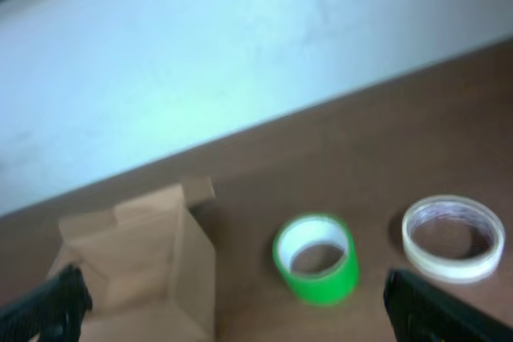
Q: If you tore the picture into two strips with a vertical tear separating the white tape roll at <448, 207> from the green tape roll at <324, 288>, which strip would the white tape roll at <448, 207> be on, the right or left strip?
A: right
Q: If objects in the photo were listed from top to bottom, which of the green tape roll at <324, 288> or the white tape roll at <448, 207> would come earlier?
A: the white tape roll
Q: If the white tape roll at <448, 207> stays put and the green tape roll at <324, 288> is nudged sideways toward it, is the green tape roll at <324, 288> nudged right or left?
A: right
